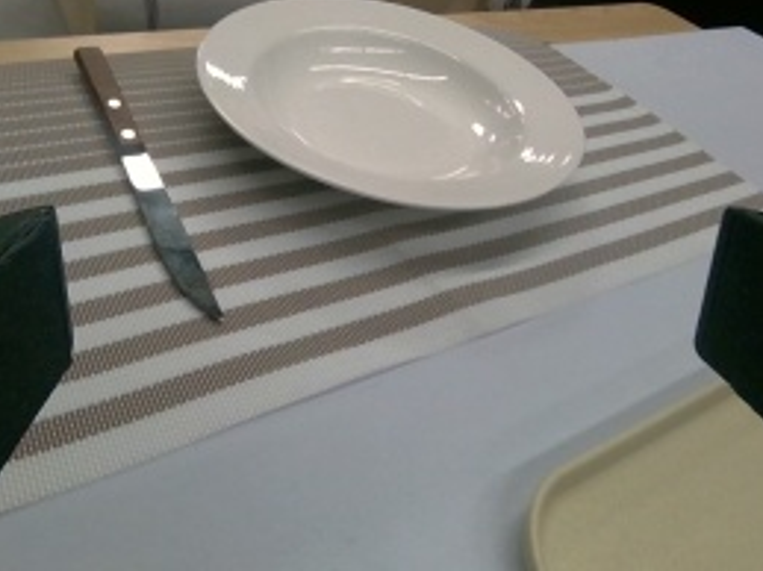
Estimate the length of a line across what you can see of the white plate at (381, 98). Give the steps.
True size: about 20.7 cm
Edges: (200, 55), (583, 150)
Size in the image = sqrt((583 - 200)^2 + (150 - 55)^2) = 395 px
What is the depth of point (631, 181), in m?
0.387
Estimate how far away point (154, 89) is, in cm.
37.1
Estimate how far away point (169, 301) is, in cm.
25.4
